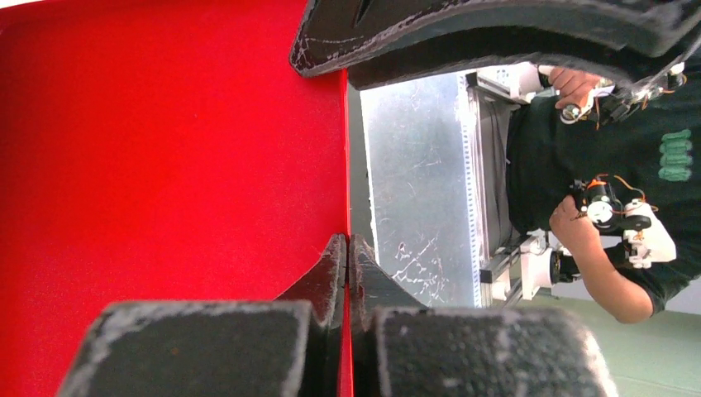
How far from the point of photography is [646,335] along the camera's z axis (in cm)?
189.3

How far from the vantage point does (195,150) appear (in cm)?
16.4

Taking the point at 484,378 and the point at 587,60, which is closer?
the point at 484,378

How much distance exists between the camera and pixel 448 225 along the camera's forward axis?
661 mm

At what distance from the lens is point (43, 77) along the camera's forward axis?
7.04 inches

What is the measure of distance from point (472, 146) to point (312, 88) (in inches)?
27.10

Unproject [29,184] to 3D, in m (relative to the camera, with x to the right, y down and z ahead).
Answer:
(-0.164, -0.008, 0.178)

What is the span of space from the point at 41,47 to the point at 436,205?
0.543 meters

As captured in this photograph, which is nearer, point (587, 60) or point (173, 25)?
point (587, 60)

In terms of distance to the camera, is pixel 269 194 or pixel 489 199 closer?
pixel 269 194

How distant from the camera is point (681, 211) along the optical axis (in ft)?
2.496

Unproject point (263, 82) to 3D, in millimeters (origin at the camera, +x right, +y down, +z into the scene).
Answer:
(-40, -52, 159)

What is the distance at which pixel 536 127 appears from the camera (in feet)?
3.106

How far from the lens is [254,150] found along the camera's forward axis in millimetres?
159

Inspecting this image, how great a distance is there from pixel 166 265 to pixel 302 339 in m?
0.156

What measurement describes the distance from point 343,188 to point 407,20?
0.068 m

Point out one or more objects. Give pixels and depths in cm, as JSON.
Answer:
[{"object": "red lid", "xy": [165, 165], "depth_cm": 16.7}]

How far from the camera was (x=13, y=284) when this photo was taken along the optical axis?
0.595ft
